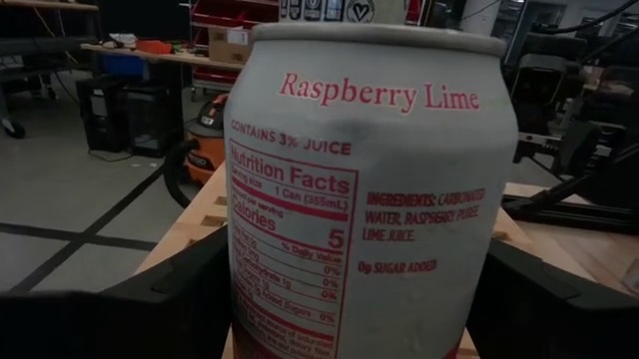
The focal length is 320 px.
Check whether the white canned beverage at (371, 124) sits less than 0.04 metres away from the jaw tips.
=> no
